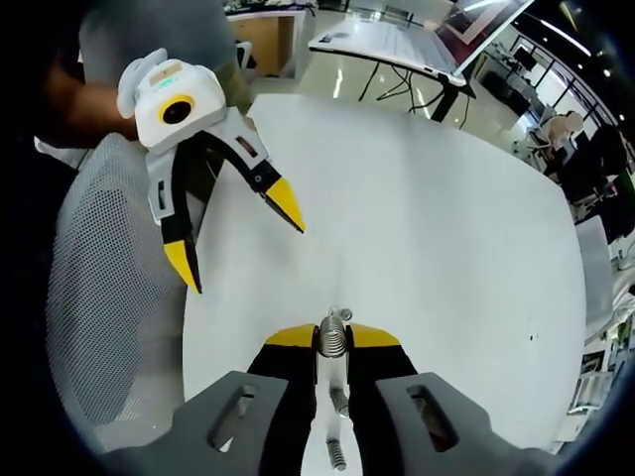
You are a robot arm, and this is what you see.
**Question:** What's the straight distance from the spot at pixel (236, 350) over to the spot at pixel (355, 59)?
a) 311 cm
b) 211 cm
c) 460 cm
d) 143 cm
**Answer:** a

**Question:** What depth does the camera see the spot at pixel (205, 378) at?
a) 52 cm
b) 10 cm
c) 18 cm
d) 30 cm
**Answer:** c

**Question:** If I'm looking through this camera, how far away is the spot at pixel (284, 335)?
a) 5 cm
b) 9 cm
**Answer:** b

**Question:** Which one is closer to the lens, the spot at pixel (300, 138) or the spot at pixel (382, 220), in this image?
a) the spot at pixel (300, 138)
b) the spot at pixel (382, 220)
**Answer:** b

**Question:** Let me know the depth of the spot at pixel (355, 59).
a) 52 cm
b) 206 cm
c) 411 cm
d) 104 cm
**Answer:** b

**Question:** More than 9 cm between the camera and the spot at pixel (236, 350)?
a) No
b) Yes
**Answer:** b

**Question:** Please report the distance between the lens and the spot at pixel (349, 175).
a) 9 cm
b) 55 cm
c) 16 cm
d) 30 cm
**Answer:** d

